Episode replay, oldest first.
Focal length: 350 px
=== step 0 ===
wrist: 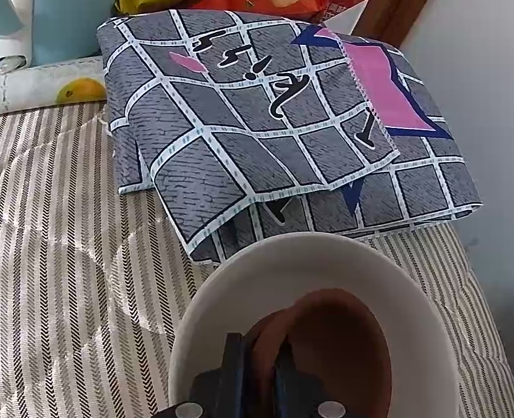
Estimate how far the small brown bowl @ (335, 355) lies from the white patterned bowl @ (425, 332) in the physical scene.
0.047m
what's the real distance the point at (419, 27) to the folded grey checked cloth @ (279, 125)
0.366m
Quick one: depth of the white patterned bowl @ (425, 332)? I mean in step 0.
0.136m
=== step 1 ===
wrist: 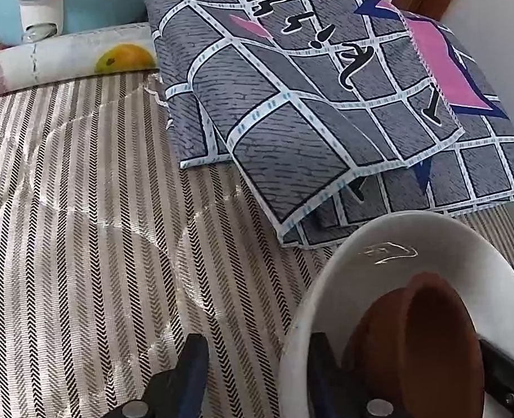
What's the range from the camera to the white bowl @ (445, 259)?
0.131m
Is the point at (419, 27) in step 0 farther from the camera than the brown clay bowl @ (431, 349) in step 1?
Yes
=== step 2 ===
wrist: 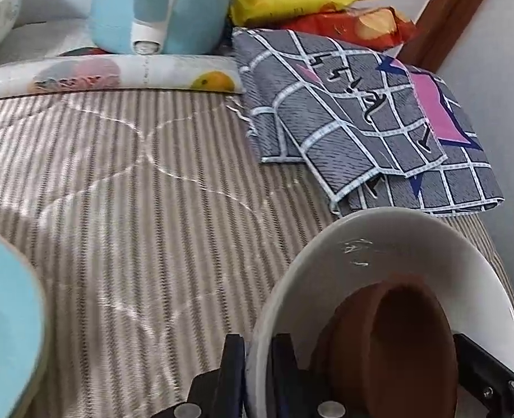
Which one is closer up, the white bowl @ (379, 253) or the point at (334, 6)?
The white bowl @ (379, 253)
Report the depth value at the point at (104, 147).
0.235m
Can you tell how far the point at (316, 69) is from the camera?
0.286m
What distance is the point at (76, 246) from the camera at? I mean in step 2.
0.183m
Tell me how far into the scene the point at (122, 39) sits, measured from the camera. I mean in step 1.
0.192m
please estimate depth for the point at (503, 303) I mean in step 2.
0.119m
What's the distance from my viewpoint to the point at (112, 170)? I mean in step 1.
0.169m
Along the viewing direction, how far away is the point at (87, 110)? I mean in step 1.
0.188m
